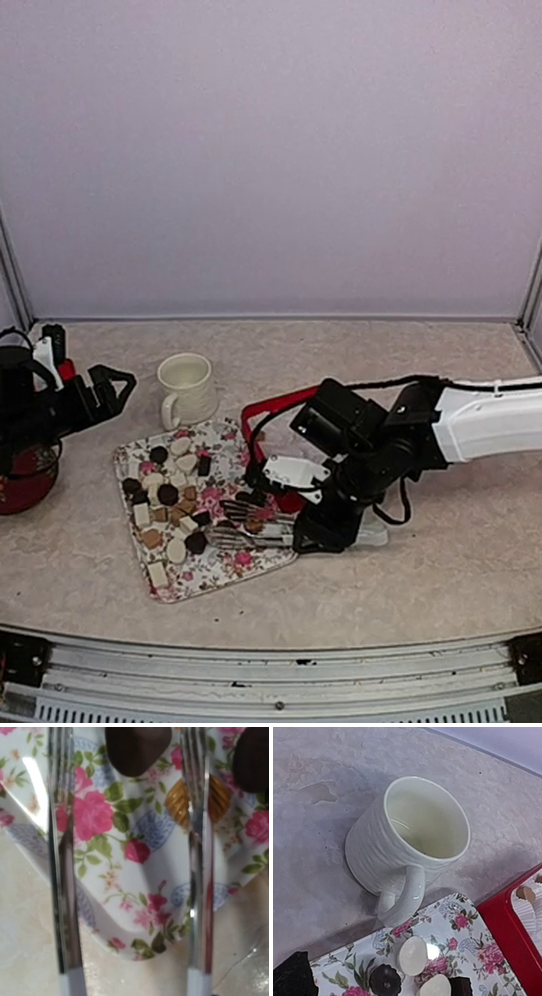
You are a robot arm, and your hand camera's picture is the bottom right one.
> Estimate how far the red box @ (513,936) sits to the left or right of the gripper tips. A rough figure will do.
Probably 9 centimeters to the right.
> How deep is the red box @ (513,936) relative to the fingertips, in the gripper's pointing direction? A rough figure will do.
14 centimeters more.
